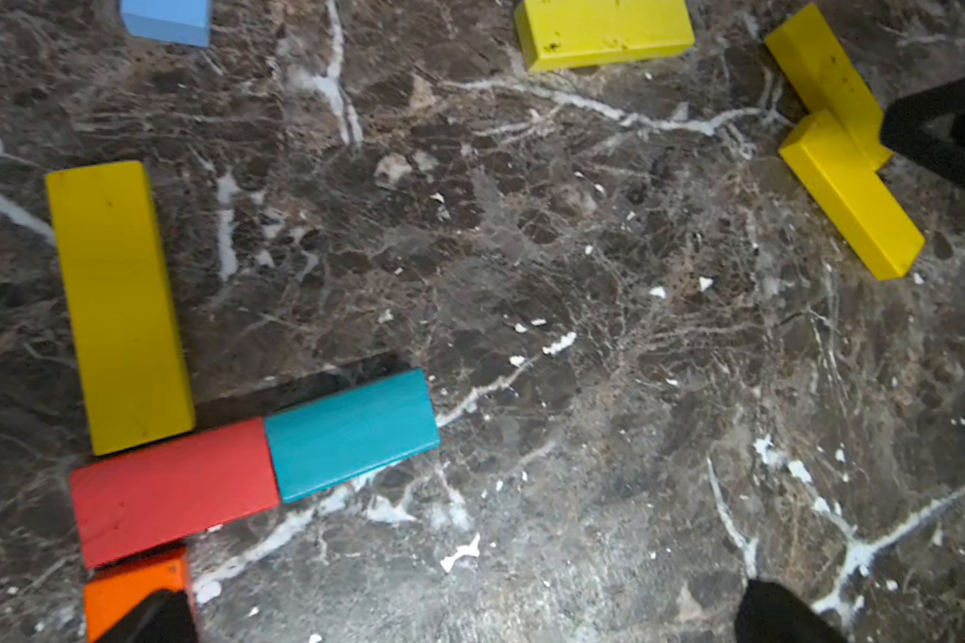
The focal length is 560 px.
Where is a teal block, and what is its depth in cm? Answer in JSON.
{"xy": [346, 436], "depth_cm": 20.4}
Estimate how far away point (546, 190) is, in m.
0.261
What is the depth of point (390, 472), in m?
0.222
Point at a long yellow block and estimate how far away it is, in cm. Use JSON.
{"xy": [825, 156], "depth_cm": 29.7}
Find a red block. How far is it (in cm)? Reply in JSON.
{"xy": [156, 495], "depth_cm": 18.4}
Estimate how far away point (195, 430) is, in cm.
20.3
